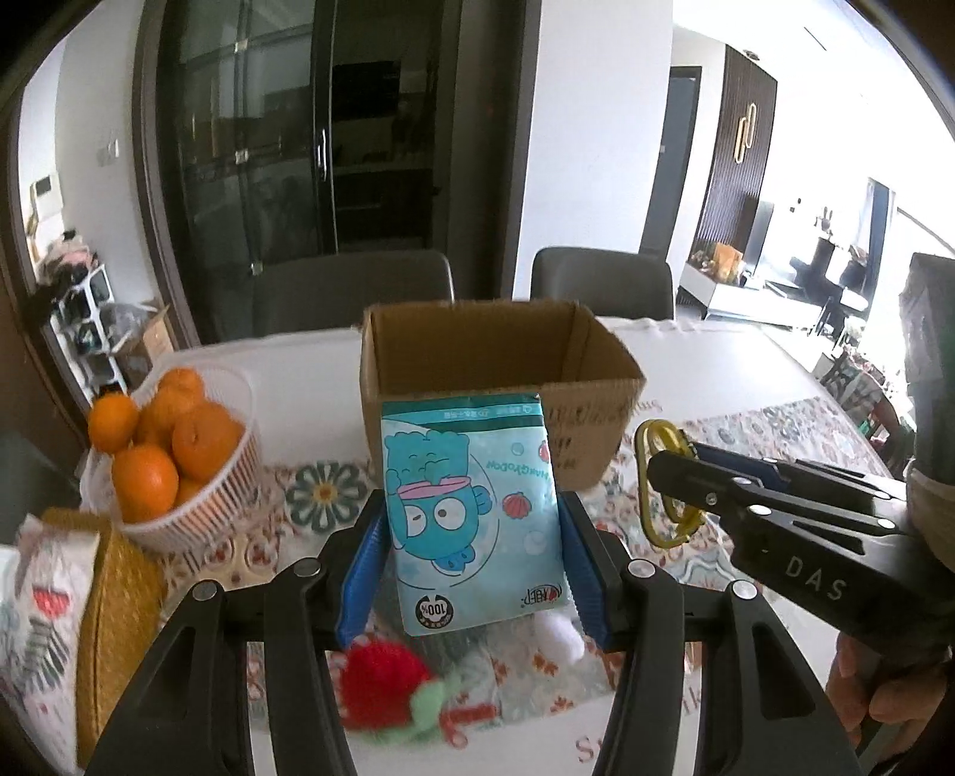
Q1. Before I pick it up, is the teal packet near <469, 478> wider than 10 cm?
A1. no

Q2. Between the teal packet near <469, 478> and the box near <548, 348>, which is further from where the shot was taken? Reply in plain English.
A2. The box is deeper.

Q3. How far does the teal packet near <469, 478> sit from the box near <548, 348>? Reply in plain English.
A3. approx 34.3 cm

